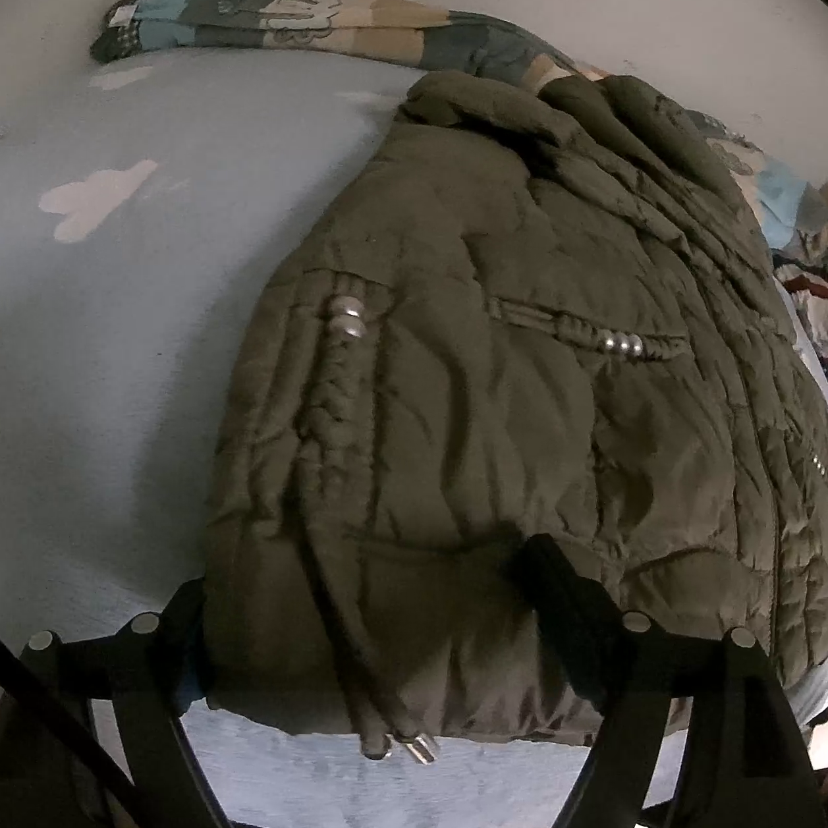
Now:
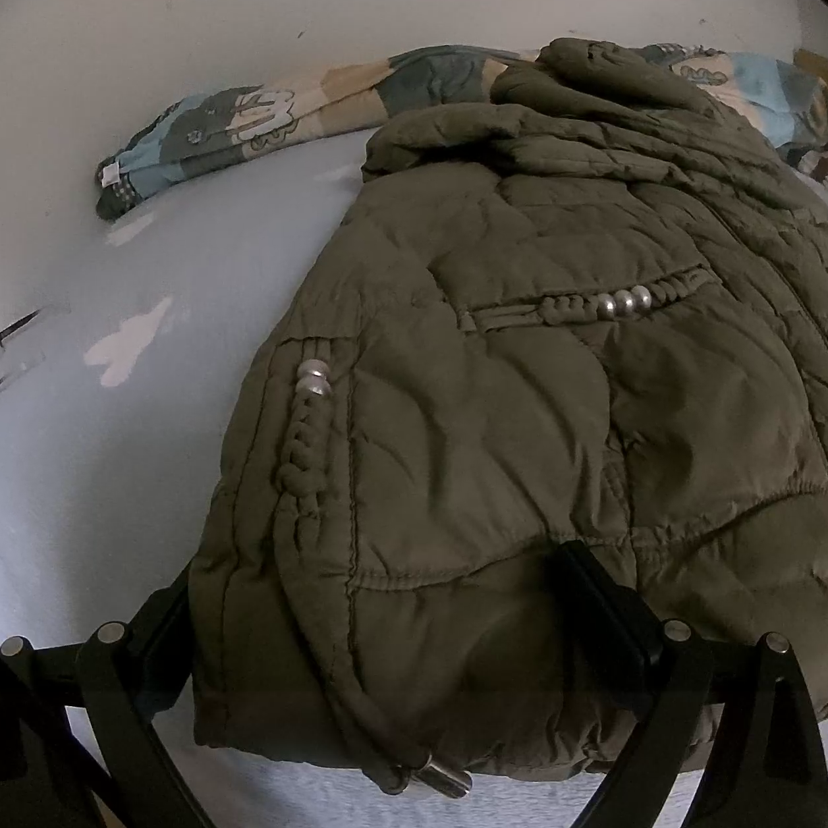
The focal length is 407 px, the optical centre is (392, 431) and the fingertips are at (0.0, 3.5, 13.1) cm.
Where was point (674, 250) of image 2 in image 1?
[668, 315]
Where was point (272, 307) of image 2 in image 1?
[272, 213]
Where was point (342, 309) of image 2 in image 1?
[378, 253]
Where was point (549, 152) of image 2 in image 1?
[586, 175]
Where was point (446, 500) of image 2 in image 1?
[459, 475]
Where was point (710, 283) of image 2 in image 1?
[686, 355]
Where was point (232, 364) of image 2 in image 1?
[224, 262]
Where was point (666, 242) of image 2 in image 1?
[662, 303]
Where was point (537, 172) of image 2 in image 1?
[570, 189]
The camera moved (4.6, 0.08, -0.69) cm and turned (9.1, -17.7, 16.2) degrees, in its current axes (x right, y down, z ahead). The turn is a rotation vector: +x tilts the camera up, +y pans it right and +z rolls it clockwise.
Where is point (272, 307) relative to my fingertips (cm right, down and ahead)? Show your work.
Same point in image 1: (272, 213)
Lens distortion: too large to triangulate
Depth by eye ≈ 23.8 cm
Right of the camera ≈ -7.5 cm
Down from the camera ≈ -7.7 cm
Offset = (right, down, depth) - fingertips = (-7.5, -7.7, 23.8) - (0.0, 3.5, 13.1) = (-7.5, -11.2, 10.7) cm
Between the fingers? no
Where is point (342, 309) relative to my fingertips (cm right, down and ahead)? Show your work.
Same point in image 1: (378, 253)
Lens distortion: small
Corrected for the turn = (378, 253) rotated by (-9.1, 17.7, -16.2) degrees = (463, 316)
Shift in x = 463 - 342 = 121 px
Pixels from centre = 463 - 392 = 71 px
Depth = (focal length * move right - pixels from centre * move ahead) / shift = (407 * 4.6 - 71 * (-0.69)) / 121 = (1872.2 - (-48.99)) / 121 = 1921.19 / 121 = 15.9 cm
Right of the camera ≈ -2.1 cm
Down from the camera ≈ -4.9 cm
Offset = (right, down, depth) - fingertips = (-2.1, -4.9, 15.9) - (0.0, 3.5, 13.1) = (-2.1, -8.4, 2.8) cm
Between the fingers? no
